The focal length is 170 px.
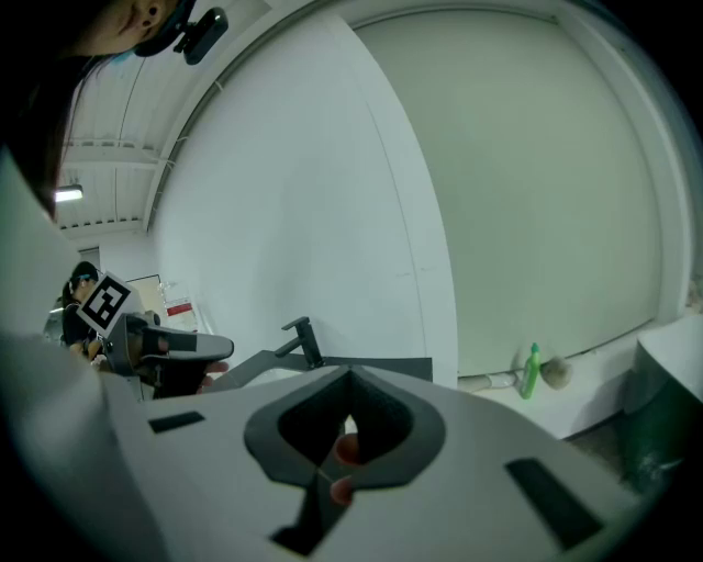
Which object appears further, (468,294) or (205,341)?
(468,294)

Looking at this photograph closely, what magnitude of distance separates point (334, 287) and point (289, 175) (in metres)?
0.425

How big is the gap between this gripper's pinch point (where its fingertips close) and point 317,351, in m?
0.503

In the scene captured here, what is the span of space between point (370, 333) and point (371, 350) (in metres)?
0.064

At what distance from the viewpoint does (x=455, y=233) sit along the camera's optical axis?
0.486 metres

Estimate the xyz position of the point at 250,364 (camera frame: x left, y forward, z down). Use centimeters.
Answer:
(45.6, 62.2, 37.3)

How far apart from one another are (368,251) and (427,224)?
0.568 feet

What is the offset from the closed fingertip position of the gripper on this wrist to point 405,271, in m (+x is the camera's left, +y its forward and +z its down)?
(-0.146, 0.323, -0.078)

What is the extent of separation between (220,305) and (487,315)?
1351 millimetres

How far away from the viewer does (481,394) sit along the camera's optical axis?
502 millimetres

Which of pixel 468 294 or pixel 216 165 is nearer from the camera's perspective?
pixel 468 294

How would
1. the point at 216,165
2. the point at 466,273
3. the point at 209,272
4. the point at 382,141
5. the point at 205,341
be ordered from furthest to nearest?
the point at 209,272
the point at 216,165
the point at 466,273
the point at 382,141
the point at 205,341

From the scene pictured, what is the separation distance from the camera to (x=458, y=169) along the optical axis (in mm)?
432

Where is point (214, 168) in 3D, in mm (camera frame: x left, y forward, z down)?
(800, 676, -650)

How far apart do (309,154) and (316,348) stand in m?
0.665

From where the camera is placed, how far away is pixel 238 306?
2.493 ft

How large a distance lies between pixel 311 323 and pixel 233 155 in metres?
0.902

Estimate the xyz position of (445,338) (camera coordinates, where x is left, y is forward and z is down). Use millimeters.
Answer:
(-258, 418, 162)

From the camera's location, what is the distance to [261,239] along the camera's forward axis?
0.603m

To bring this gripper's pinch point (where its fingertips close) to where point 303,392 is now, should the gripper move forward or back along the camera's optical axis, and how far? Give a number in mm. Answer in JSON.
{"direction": "back", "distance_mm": 34}

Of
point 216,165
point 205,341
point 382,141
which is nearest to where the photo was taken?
point 205,341

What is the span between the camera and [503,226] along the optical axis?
420mm

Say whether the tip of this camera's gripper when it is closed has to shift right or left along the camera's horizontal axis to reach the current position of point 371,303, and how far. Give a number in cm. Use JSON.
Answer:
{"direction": "right", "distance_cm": 6.1}

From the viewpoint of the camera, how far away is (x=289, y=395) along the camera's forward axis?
6.8 cm

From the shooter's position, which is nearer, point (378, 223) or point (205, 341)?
point (205, 341)

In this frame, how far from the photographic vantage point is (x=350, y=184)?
43.7 cm

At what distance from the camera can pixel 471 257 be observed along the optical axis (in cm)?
48.3
